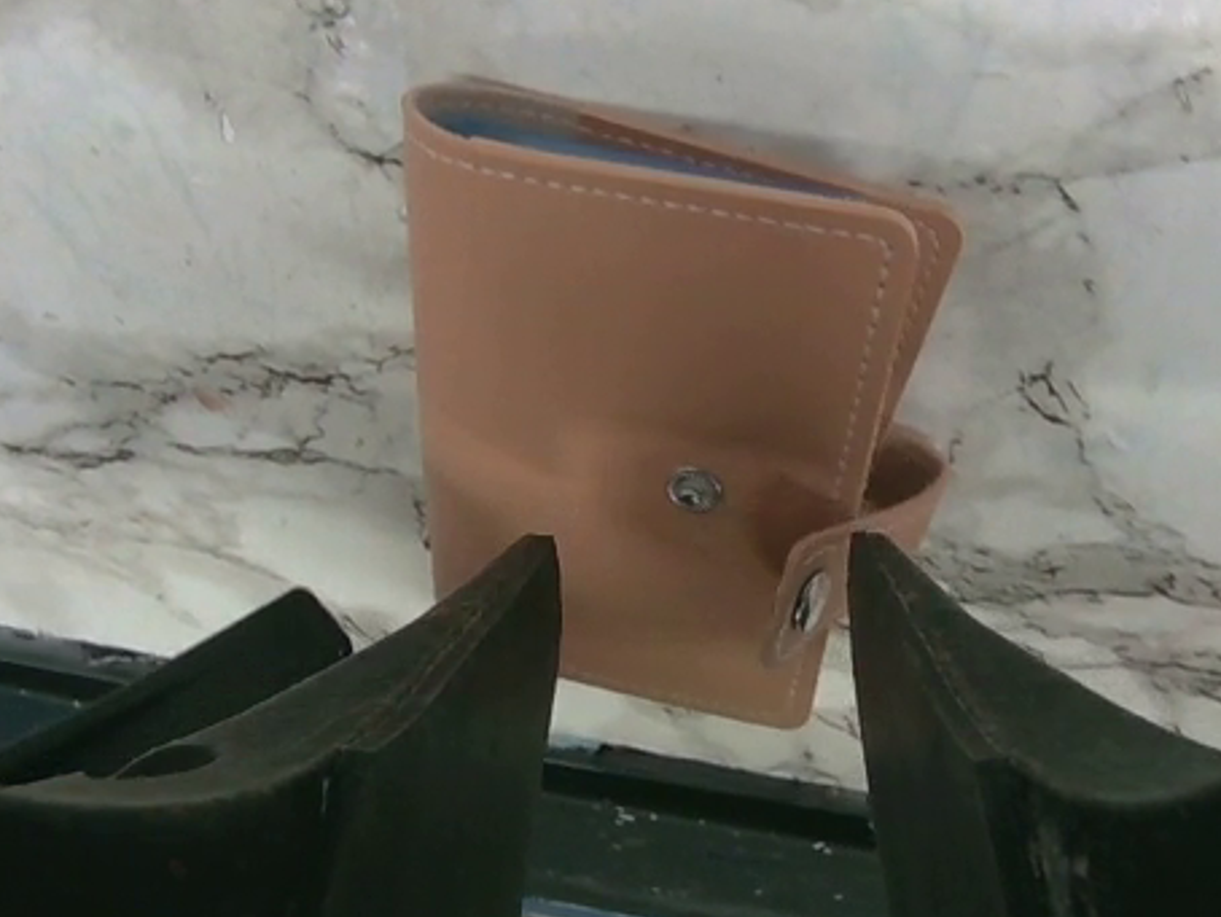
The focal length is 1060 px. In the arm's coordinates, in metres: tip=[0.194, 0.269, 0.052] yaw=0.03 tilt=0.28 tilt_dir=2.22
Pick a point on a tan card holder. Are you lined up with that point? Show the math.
Tan card holder: pixel (668, 326)
Where the gripper would land: (721, 484)
Offset right in the picture ≈ -0.007 m
Offset up in the picture ≈ 0.026 m
Picture right, in the arm's axes = (cos(yaw), sin(yaw)) = (cos(0.03), sin(0.03)) = (1.000, 0.030)
Picture up, in the arm's axes = (-sin(yaw), cos(yaw)) = (-0.030, 1.000)
Move = offset right · picture right + offset up · picture up = -0.007 · (1.000, 0.030) + 0.026 · (-0.030, 1.000) = (-0.008, 0.026) m
Target = tip + move = (0.194, 0.269) + (-0.008, 0.026) = (0.186, 0.295) m
Distance to move = √((-0.008)² + 0.026²) = 0.027 m
Lined up (within 0.02 m)? 0.027 ≥ 0.02, so no
